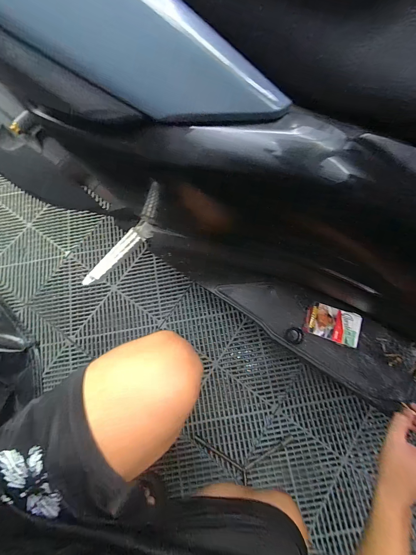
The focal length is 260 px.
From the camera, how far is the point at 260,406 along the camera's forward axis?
705 mm

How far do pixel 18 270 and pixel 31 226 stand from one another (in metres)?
0.159

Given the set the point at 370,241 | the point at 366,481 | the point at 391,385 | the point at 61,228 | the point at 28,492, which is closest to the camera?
the point at 28,492

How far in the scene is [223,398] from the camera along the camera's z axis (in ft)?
2.361

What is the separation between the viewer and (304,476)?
664 millimetres

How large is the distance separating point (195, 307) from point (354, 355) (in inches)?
17.56

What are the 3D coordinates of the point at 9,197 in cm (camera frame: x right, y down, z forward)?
(-71.1, -28.8, 93.0)

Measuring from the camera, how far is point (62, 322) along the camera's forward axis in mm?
797

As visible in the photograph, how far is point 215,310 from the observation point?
78.9cm

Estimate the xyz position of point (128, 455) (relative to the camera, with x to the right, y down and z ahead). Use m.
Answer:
(-0.083, 0.185, 0.269)

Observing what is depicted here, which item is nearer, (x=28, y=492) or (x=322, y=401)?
(x=28, y=492)

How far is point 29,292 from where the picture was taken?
2.750 feet

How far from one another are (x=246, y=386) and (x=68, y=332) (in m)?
0.553

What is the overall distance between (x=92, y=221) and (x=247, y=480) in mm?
901

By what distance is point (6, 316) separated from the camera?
2.669 ft

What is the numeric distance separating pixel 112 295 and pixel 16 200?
1.694 feet

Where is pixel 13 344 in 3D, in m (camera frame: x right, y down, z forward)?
(-0.562, 0.193, 0.749)

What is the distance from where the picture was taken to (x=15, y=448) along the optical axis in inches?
11.15

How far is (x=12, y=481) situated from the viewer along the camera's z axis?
0.266m

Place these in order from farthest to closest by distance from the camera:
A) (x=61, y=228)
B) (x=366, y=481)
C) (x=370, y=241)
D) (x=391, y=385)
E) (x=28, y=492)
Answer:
(x=61, y=228) → (x=366, y=481) → (x=370, y=241) → (x=391, y=385) → (x=28, y=492)

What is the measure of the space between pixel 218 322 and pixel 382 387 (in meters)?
0.428

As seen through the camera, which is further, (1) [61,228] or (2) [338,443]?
(1) [61,228]

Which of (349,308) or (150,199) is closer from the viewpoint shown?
(150,199)
